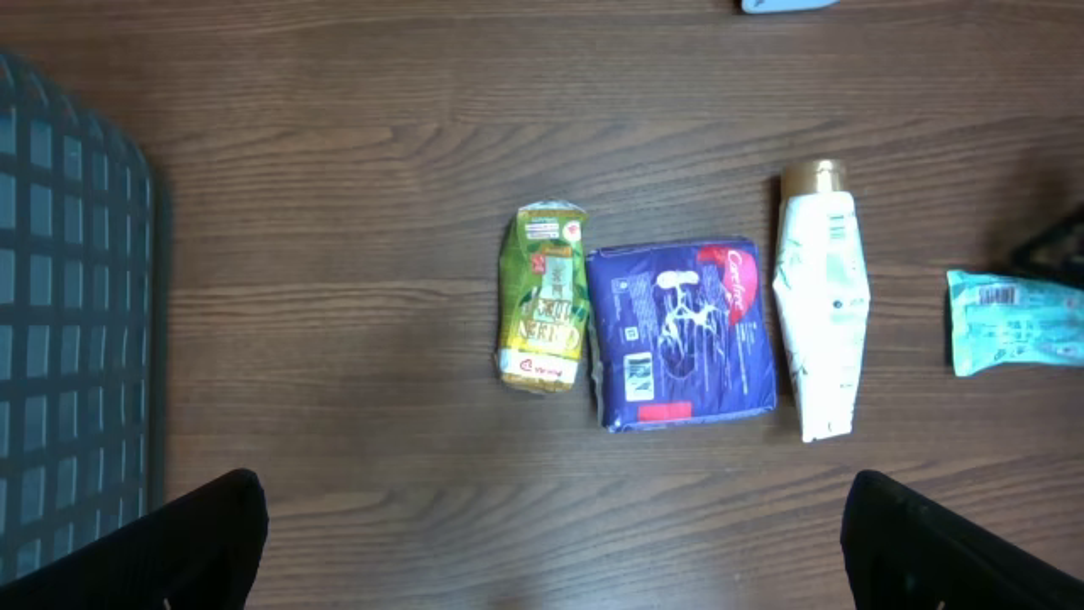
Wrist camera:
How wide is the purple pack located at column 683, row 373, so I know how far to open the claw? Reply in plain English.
To grasp the purple pack located at column 683, row 373, the gripper must open about 120 millimeters.

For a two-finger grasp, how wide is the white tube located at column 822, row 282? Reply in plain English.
For the white tube located at column 822, row 282, the width is 65 millimeters.

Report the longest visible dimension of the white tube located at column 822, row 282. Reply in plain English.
Tip to tip, the white tube located at column 822, row 282 measures about 205 millimeters.

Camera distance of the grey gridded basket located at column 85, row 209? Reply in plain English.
The z-distance from the camera to the grey gridded basket located at column 85, row 209 is 313 millimeters.

